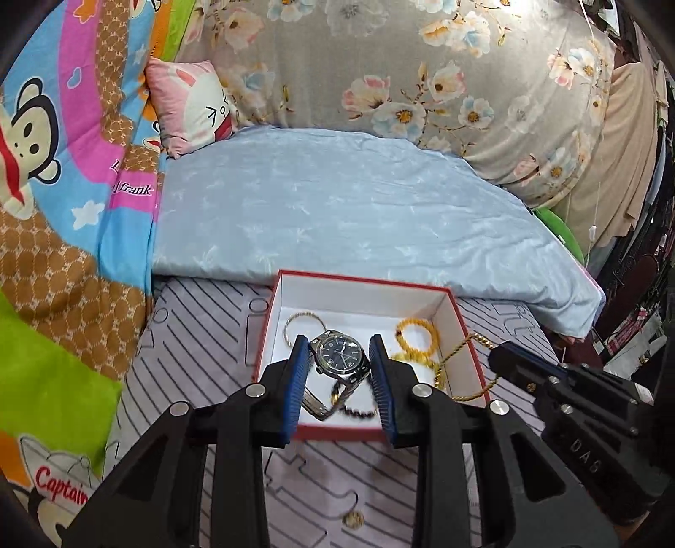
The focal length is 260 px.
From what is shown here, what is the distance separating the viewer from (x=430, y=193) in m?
0.69

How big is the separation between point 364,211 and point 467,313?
28.1 centimetres

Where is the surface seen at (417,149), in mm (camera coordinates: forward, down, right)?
(983, -532, 343)

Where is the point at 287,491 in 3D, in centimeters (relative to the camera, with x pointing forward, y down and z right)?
(17.6, 20.3, -4.6)

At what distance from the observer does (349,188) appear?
0.60 meters

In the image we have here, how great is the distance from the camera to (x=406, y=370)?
0.302 ft

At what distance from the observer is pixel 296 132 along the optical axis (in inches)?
34.65

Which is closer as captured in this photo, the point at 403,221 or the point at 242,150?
the point at 403,221

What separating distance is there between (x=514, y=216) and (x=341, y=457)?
94.3 centimetres

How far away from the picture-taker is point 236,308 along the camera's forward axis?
1.073 feet

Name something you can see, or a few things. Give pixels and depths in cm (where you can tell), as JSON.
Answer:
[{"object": "folded blue quilt", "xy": [337, 202], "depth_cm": 52.7}, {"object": "small pendant", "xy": [353, 519]}, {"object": "gold chain", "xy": [457, 356]}, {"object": "red box", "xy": [455, 309], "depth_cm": 31.1}, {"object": "steel watch", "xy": [339, 356], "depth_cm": 12.0}, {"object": "mat", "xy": [203, 337], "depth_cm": 28.4}]

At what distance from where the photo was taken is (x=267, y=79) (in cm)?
74.9

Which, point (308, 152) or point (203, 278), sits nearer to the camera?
point (203, 278)

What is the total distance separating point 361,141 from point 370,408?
3.073 ft

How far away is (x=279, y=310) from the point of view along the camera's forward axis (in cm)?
32.6

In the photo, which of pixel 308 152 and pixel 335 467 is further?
pixel 308 152

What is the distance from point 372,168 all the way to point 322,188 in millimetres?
264

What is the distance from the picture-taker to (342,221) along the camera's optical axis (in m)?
0.47
